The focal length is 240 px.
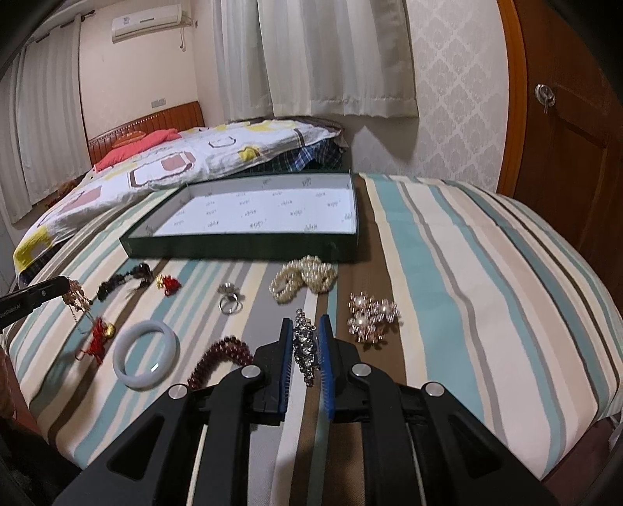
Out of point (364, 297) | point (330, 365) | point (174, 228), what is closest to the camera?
point (330, 365)

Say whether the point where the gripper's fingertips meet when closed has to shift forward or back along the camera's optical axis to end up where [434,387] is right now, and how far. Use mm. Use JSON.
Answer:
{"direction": "back", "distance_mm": 69}

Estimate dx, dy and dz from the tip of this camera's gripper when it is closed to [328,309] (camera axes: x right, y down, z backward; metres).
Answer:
(0.019, -0.001, -0.067)

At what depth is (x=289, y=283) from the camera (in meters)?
0.213

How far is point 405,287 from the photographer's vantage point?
0.207 m

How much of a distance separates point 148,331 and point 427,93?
3.200ft

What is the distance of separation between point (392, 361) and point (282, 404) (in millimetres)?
113

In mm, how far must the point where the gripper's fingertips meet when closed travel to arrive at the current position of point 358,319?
55

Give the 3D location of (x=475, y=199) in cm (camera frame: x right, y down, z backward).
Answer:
(34.1, -13.5, -37.0)

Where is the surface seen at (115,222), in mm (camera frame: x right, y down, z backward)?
(-443, -104, -423)

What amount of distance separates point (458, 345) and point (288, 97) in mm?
1283

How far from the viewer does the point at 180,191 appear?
16.24 inches

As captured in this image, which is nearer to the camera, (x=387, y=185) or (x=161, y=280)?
(x=161, y=280)

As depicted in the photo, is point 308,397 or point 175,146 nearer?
point 308,397

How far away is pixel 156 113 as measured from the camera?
1856mm

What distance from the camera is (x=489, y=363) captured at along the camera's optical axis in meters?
0.132

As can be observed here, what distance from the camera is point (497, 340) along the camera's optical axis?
145 mm

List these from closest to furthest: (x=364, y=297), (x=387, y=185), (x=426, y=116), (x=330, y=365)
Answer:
1. (x=330, y=365)
2. (x=364, y=297)
3. (x=387, y=185)
4. (x=426, y=116)

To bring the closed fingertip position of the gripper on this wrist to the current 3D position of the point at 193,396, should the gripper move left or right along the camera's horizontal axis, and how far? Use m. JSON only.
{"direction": "left", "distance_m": 0.037}

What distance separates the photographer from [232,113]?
1.407 metres

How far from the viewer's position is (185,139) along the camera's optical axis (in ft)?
4.521

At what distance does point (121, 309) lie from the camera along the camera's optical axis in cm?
20.9

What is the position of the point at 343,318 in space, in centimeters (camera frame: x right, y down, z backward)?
(3.2, 4.1, -18.8)

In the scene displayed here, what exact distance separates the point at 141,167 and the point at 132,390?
2.987 feet

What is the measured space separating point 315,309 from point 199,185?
37.7cm

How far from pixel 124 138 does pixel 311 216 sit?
242.2cm

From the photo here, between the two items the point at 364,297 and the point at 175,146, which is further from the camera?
the point at 175,146
